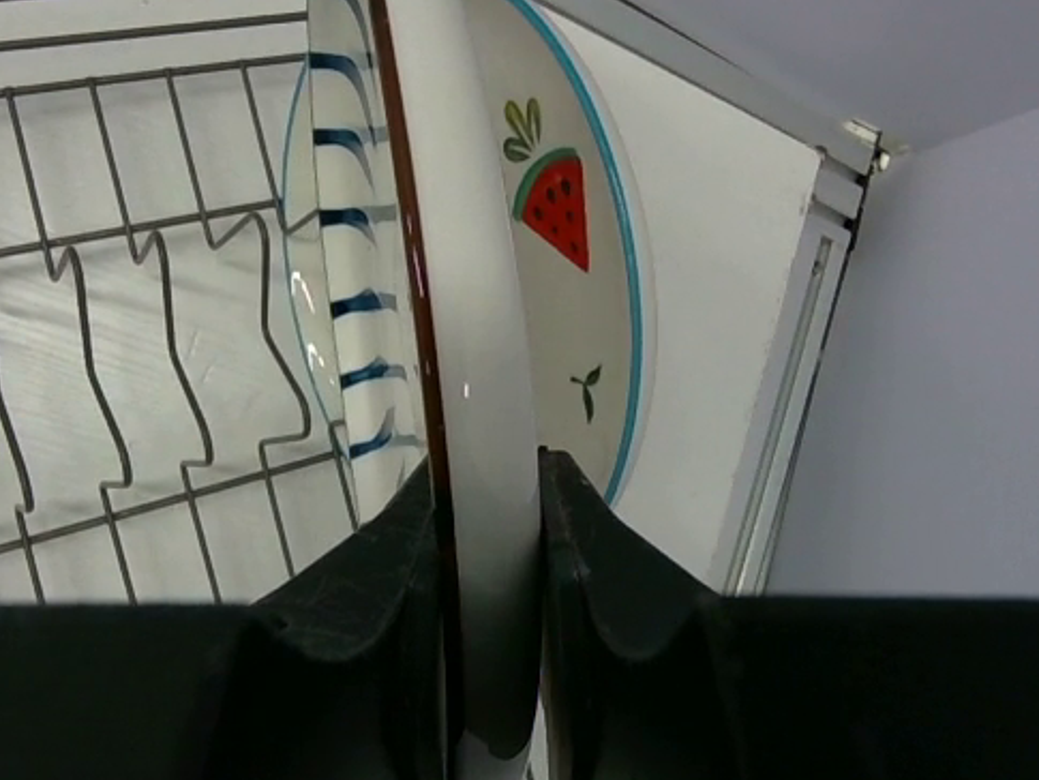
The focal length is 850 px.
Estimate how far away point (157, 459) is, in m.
0.346
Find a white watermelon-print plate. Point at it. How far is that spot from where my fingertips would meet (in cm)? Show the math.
Where the fingertips would meet: pixel (498, 464), depth ~ 14.9 cm
White watermelon-print plate: pixel (583, 264), depth ~ 20.7 cm
Ahead = object depth - fingertip depth = 20.7 - 14.9 = 5.8 cm
Right of the fingertips ~ 2.1 cm
Down from the fingertips ~ -4.1 cm
Total distance = sqrt(ahead**2 + right**2 + down**2) = sqrt(5.8**2 + 2.1**2 + (-4.1)**2) = 7.4 cm
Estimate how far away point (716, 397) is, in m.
0.445
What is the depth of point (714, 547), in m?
0.441
